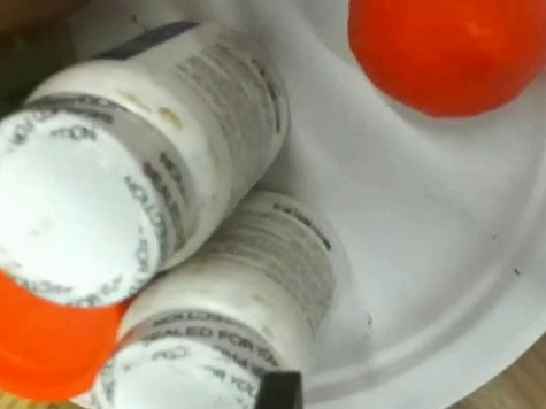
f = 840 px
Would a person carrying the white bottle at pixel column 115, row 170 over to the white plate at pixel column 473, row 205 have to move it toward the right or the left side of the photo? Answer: right
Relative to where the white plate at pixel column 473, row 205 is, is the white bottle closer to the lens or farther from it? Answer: closer
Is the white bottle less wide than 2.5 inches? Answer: yes
